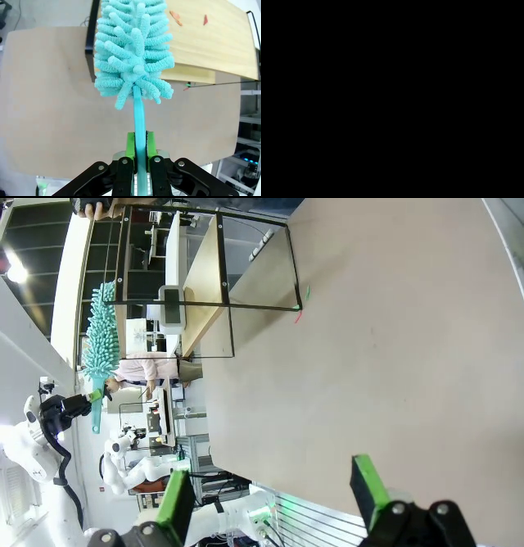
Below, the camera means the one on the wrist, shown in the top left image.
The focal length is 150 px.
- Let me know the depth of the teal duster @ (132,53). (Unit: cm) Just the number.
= 13.7
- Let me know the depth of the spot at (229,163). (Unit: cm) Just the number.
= 169.3
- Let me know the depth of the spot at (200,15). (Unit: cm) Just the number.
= 23.0
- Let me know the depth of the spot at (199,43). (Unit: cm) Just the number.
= 22.9
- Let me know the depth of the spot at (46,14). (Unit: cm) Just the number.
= 124.9
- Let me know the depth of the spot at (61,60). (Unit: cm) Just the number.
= 49.3
